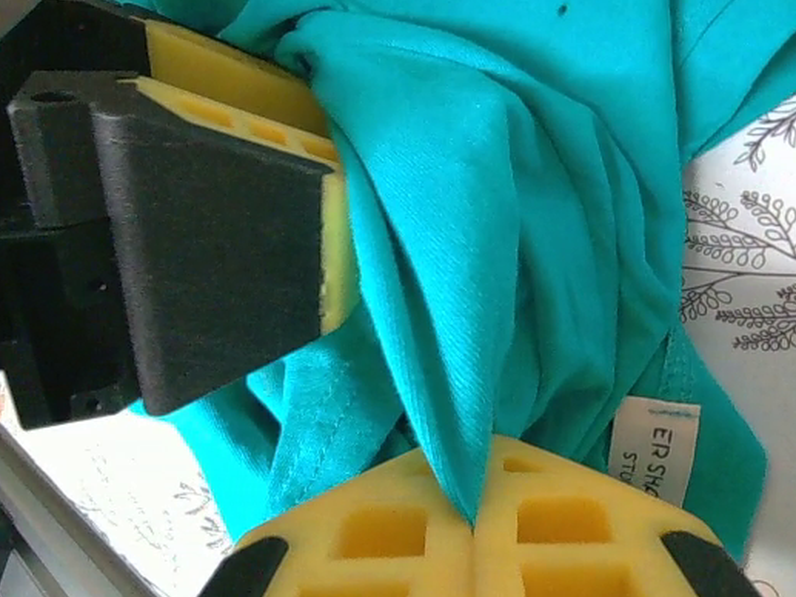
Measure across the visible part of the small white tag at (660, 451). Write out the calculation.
True size ~ 1.6 cm
Edge pixels: (611, 444), (693, 456)
Size in the image = sqrt((693 - 611)**2 + (456 - 444)**2) = 83 px
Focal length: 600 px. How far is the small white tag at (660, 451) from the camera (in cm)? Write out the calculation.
Distance from the camera = focal length * true size / size in the image = 600 * 1.6 / 83 = 11.6 cm
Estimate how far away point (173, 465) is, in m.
0.23
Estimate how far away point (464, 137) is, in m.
0.10
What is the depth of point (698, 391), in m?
0.12
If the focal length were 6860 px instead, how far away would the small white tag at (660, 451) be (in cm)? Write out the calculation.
Distance from the camera = focal length * true size / size in the image = 6860 * 1.6 / 83 = 132.2 cm
